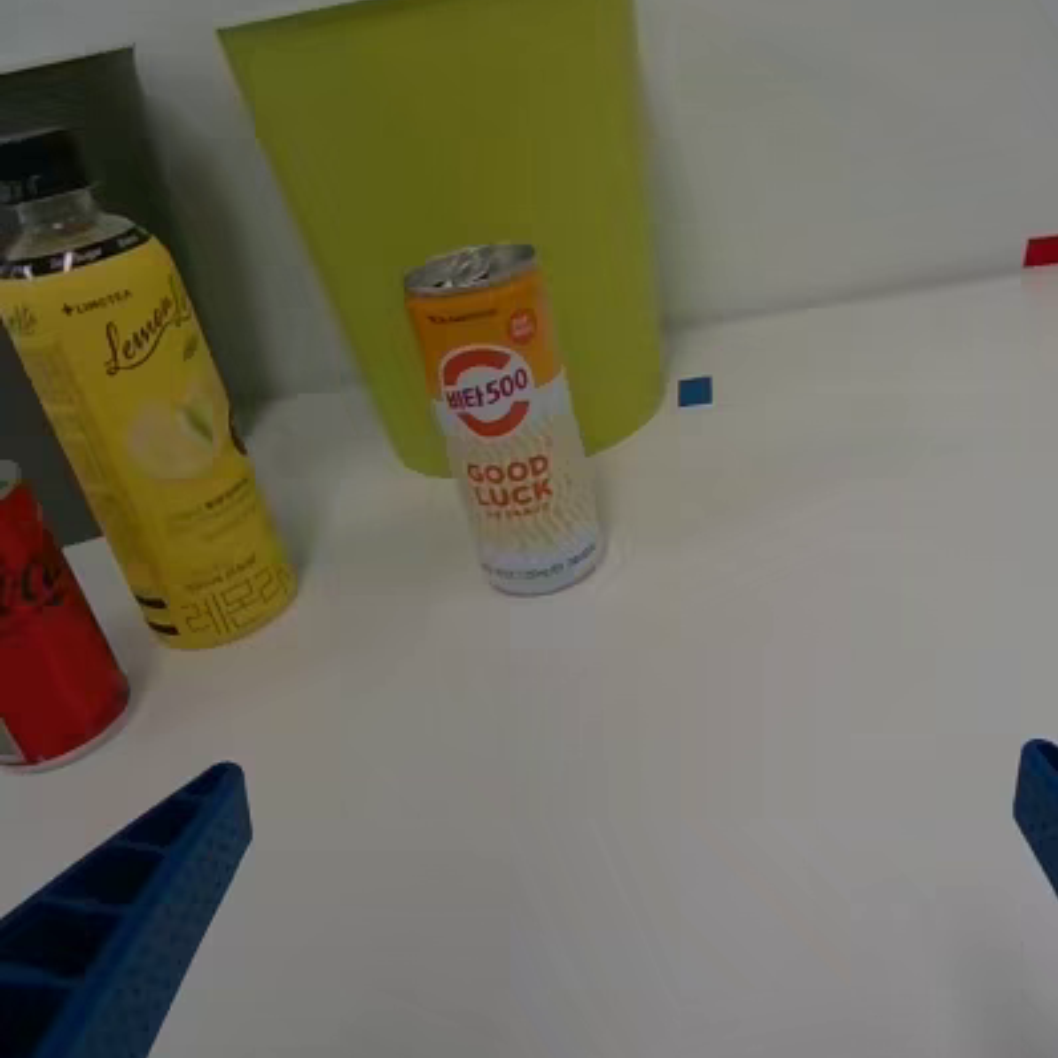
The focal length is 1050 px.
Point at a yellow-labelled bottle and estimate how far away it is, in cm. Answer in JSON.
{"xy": [136, 439], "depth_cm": 39.2}
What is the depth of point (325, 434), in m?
0.629
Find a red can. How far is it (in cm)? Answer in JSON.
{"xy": [41, 626], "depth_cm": 36.4}
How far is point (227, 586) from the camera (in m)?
0.429
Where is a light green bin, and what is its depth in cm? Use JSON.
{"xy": [466, 174], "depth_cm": 45.2}
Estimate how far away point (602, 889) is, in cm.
29.2
